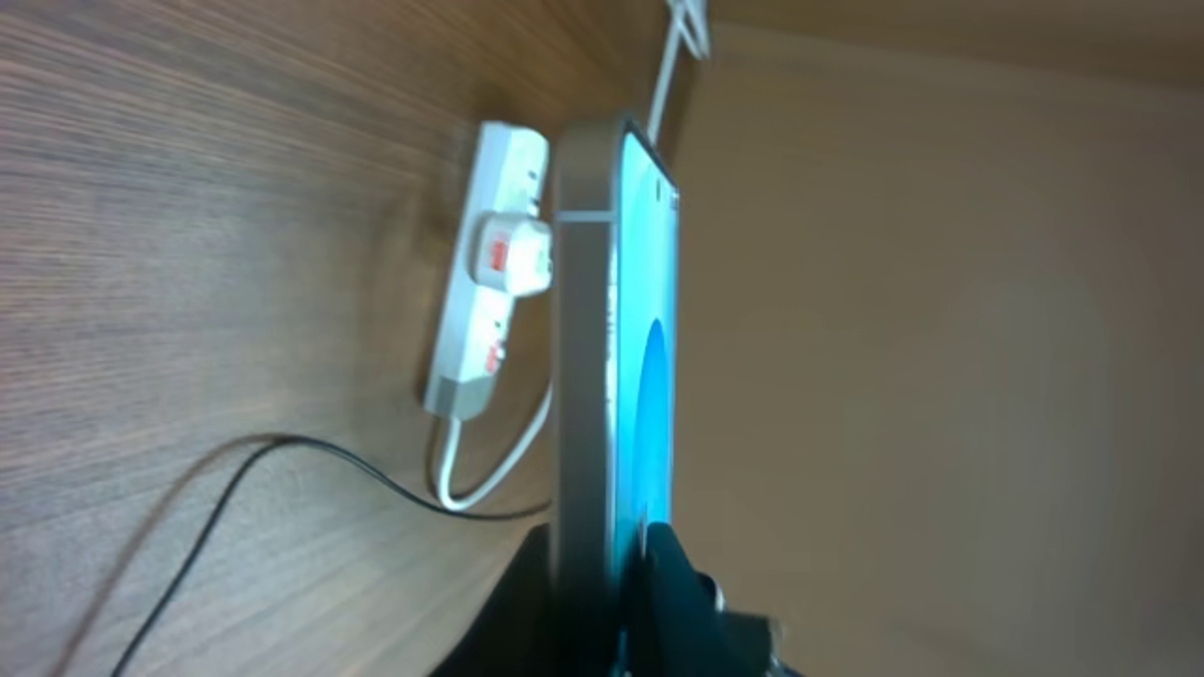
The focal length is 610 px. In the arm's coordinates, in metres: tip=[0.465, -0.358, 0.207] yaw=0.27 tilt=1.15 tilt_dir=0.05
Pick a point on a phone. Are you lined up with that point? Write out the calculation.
Phone: pixel (612, 185)
Where the gripper would land if lowered straight down: left of the picture
Error right in the picture ~ 0.008 m
Error up in the picture ~ 0.058 m
Picture right, in the arm's axes = (cos(yaw), sin(yaw)) = (cos(0.27), sin(0.27)) = (0.964, 0.267)
Picture up, in the arm's axes = (-sin(yaw), cos(yaw)) = (-0.267, 0.964)
Move = error right * picture right + error up * picture up = 0.008 * (0.964, 0.267) + 0.058 * (-0.267, 0.964) = (-0.008, 0.058) m
Target = tip + move = (0.465, -0.358) + (-0.008, 0.058) = (0.457, -0.300) m
Distance to move = sqrt((-0.008)**2 + 0.058**2) = 0.059 m
Lined up (within 0.02 m)? 0.059 >= 0.02, so no
